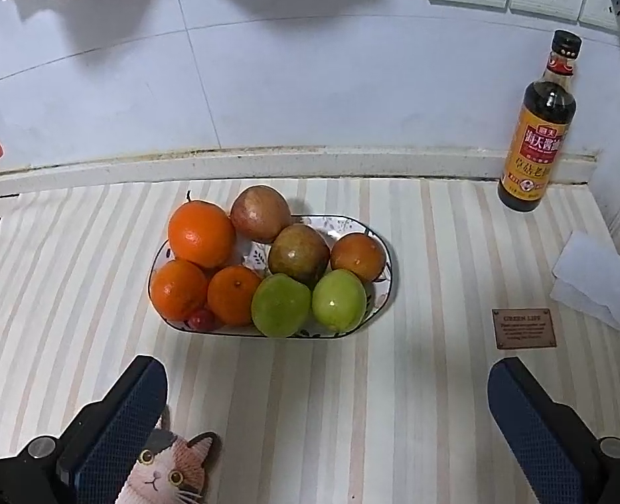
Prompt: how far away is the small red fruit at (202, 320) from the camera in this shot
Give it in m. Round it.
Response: 0.42

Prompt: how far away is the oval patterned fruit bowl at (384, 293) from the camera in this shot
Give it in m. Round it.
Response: 0.43

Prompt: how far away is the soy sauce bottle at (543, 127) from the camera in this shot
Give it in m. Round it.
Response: 0.40

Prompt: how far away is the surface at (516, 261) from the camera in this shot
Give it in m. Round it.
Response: 0.47

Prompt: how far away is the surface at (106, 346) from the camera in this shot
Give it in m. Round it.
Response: 0.46

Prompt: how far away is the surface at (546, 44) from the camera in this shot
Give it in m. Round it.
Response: 0.38

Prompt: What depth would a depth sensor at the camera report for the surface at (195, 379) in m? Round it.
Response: 0.42

